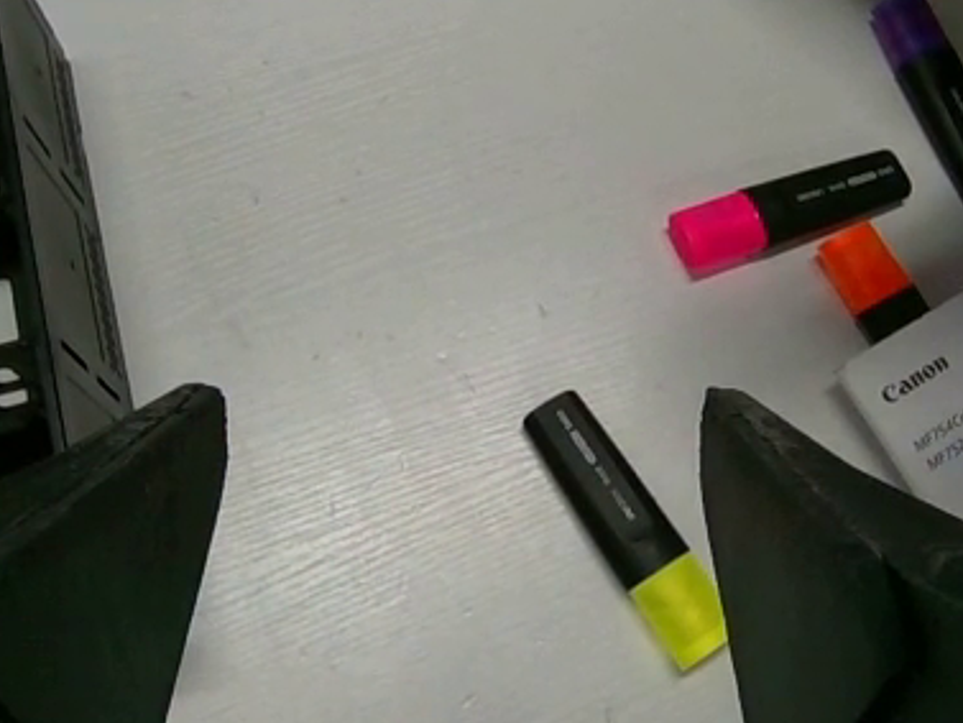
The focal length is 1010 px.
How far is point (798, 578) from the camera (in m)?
0.100
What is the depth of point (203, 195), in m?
0.412
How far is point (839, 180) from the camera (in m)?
0.415
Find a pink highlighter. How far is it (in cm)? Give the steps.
Position in the image: (726, 231)
Opposite edges: (780, 179), (801, 242)
Size in the image = sqrt((801 - 780)^2 + (242 - 179)^2) = 66 px
True size: about 2.7 cm
Depth = focal length * true size / size in the image = 1010 * 2.7 / 66 = 41.3 cm
